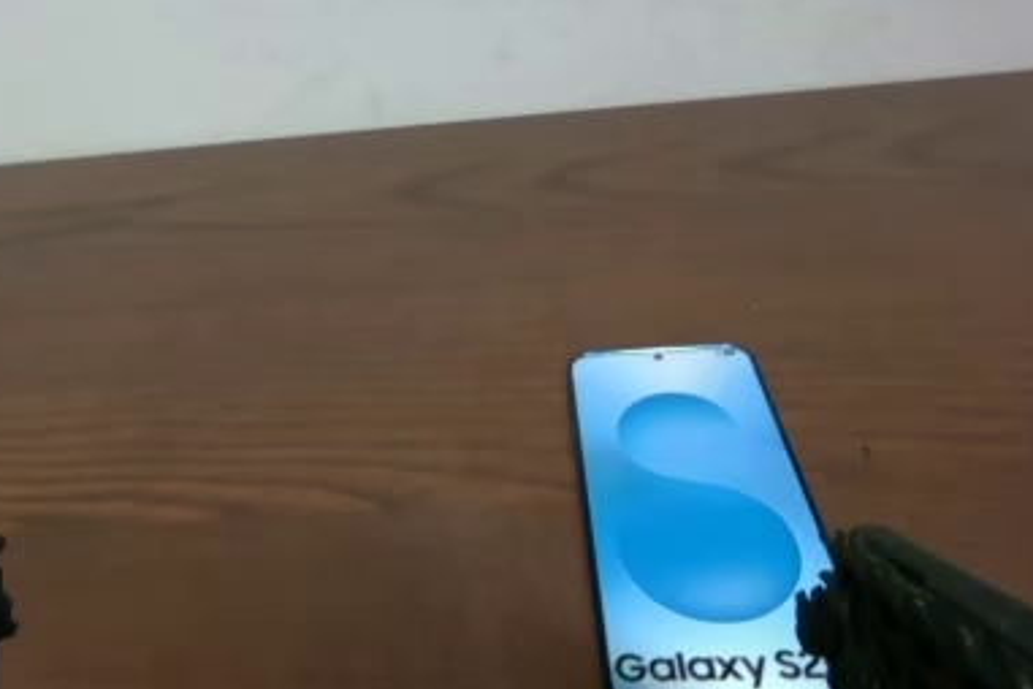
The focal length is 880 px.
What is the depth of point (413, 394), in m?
0.372
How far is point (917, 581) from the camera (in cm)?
8.3
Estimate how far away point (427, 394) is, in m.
0.372
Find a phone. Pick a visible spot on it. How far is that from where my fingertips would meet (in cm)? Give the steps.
Where the fingertips would meet: pixel (390, 578), depth ≈ 9.5 cm
Phone: pixel (703, 524), depth ≈ 28.9 cm
Ahead = object depth − fingertip depth = 28.9 − 9.5 = 19.4 cm
Right of the fingertips ≈ 10.1 cm
Down from the fingertips ≈ 5.1 cm
Total distance = √(ahead² + right² + down²) = √(19.4² + 10.1² + 5.1²) = 22.5 cm
